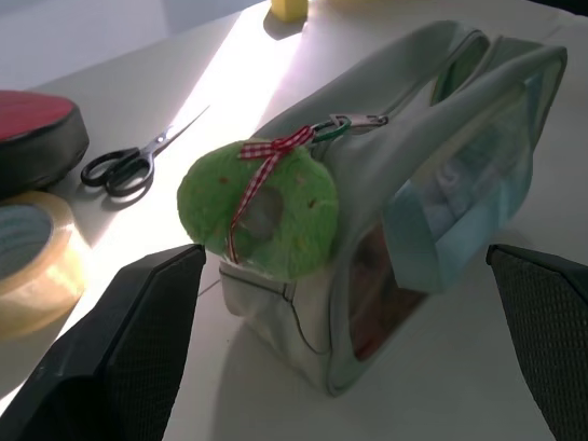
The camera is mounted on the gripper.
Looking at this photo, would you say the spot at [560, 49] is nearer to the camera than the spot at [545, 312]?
No
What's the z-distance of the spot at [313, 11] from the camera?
68.8 centimetres
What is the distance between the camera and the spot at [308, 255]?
16.3 centimetres
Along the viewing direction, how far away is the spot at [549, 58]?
24.1 centimetres
